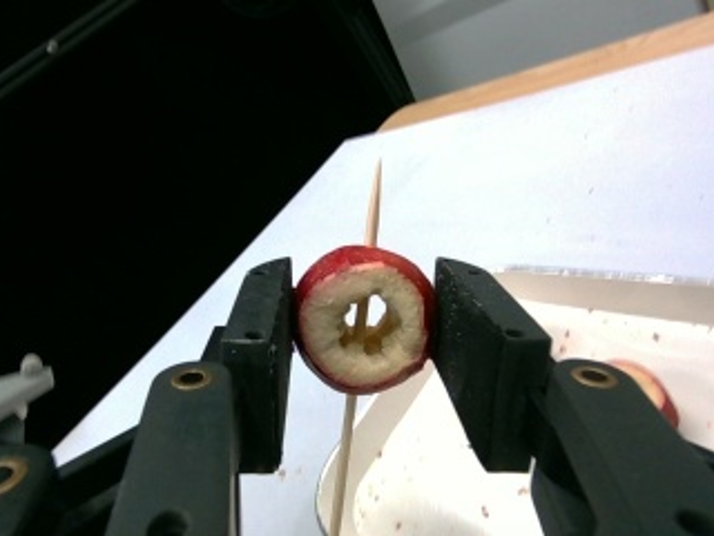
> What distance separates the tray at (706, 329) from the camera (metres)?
around 0.177 metres
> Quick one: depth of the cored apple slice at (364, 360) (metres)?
around 0.083 metres
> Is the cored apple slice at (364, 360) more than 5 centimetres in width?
nope
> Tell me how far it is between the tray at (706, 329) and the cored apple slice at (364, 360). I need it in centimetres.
around 16.4 centimetres
